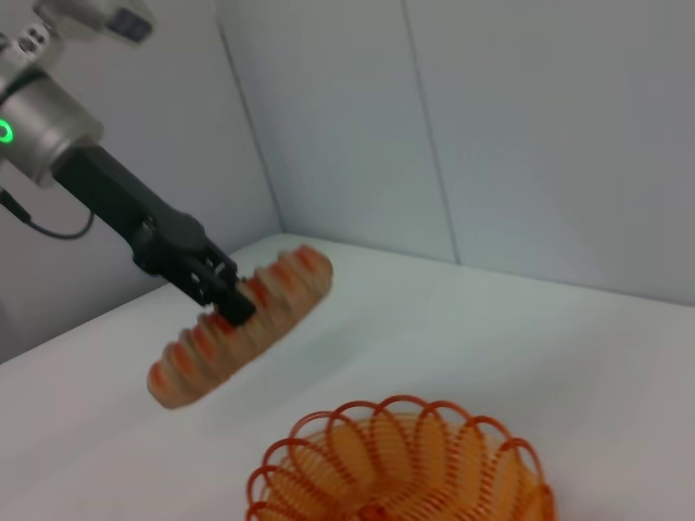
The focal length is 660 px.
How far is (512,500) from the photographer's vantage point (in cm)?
35.5

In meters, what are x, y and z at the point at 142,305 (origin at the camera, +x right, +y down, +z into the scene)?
(-0.298, 0.061, 0.928)

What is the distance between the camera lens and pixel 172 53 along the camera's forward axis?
3.096 ft

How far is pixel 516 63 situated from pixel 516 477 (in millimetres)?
346

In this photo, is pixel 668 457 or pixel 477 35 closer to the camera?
pixel 668 457

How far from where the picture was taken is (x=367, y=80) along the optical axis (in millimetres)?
731

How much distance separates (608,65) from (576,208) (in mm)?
129

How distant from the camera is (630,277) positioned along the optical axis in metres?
0.554

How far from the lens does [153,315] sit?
87.7cm

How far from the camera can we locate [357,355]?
61.2 cm

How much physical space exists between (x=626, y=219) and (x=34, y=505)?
0.529 meters

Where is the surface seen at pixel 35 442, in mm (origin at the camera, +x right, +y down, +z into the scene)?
(-306, 173, 636)

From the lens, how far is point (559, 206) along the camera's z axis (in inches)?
22.83

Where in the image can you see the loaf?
(240, 323)

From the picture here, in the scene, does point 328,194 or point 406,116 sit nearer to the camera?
point 406,116

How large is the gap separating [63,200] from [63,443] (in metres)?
0.400

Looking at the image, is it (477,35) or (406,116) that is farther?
(406,116)

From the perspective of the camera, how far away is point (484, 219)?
67.0 centimetres
